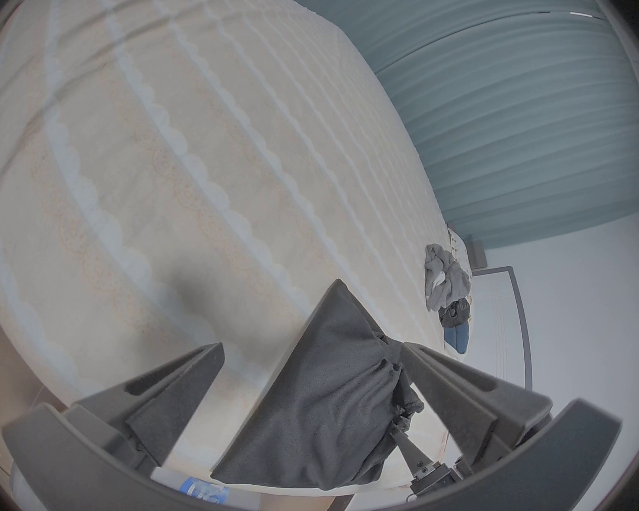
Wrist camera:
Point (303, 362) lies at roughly fifteen centimetres from the camera.
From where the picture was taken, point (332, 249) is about twenty-three centimetres away.
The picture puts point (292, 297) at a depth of seventeen centimetres.
